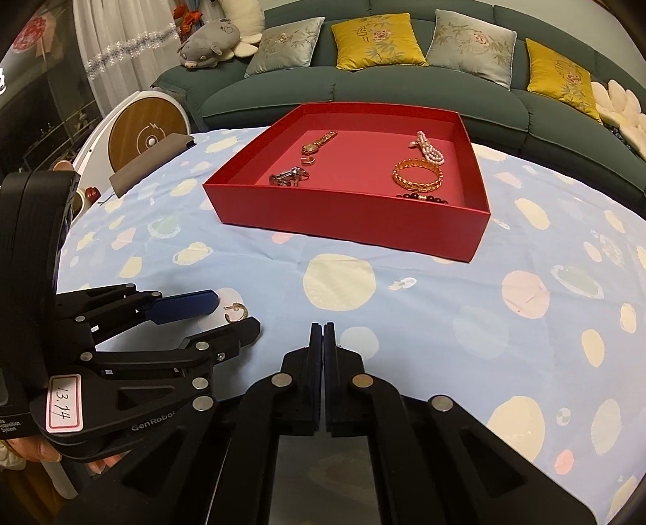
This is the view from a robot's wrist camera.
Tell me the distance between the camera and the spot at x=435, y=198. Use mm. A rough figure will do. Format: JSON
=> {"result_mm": 216}
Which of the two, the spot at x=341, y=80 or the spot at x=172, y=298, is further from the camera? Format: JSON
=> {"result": "spot at x=341, y=80"}
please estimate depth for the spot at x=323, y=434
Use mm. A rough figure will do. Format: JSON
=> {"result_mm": 118}
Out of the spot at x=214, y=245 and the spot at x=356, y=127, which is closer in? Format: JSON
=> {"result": "spot at x=214, y=245"}
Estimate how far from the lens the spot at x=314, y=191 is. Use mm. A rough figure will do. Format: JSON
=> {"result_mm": 177}
